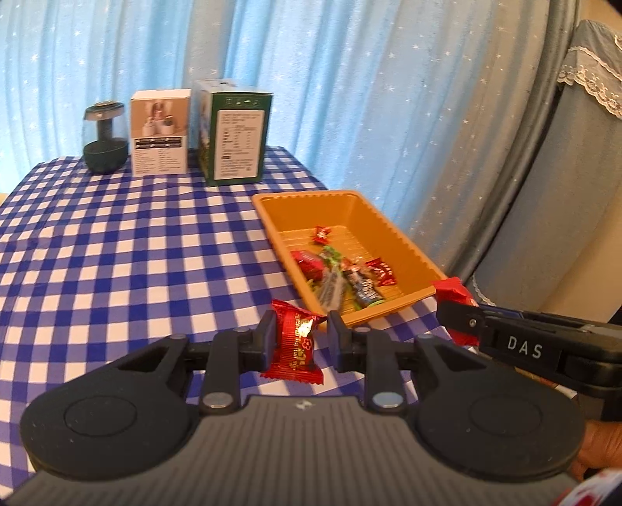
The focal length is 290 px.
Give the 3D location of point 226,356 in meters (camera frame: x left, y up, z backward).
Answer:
(0.023, -0.033, -0.080)

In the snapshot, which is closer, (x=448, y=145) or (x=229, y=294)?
(x=229, y=294)

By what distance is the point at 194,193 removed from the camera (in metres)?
0.552

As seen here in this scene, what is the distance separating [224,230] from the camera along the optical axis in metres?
0.482

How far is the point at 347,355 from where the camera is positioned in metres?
0.096

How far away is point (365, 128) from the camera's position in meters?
0.902

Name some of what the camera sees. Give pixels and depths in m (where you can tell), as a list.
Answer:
- dark glass jar (106, 137)
- crinkled red snack packet (294, 343): 0.135 m
- white box (160, 132): 0.543 m
- orange tray (383, 229): 0.481 m
- green carton (233, 132): 0.537 m
- checked tablecloth (117, 252): 0.386 m

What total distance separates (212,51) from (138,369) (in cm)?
81.1

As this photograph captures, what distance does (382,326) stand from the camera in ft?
1.243

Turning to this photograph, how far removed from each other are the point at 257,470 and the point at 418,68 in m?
1.027

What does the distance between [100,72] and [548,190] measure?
1596 mm

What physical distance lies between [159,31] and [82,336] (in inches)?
34.28

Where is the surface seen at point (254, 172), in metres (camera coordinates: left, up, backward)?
(0.105, 0.161, -0.615)

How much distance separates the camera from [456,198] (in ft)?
3.696

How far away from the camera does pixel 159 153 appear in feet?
1.869

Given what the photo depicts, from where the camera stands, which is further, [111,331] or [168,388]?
[111,331]

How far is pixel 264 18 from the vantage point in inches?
25.83

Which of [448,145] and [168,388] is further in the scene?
[448,145]
